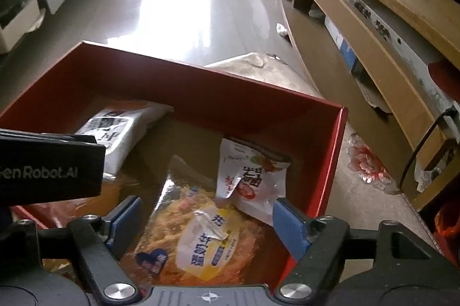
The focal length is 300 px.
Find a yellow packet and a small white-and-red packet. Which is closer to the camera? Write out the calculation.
Yellow packet: pixel (202, 240), depth: about 18.8 cm
Small white-and-red packet: pixel (250, 180), depth: about 21.9 cm
Compare the depths: 18.8 < 21.9
Closer: yellow packet
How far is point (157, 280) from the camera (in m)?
0.168
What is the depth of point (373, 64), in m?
0.369
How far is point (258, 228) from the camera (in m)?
0.199
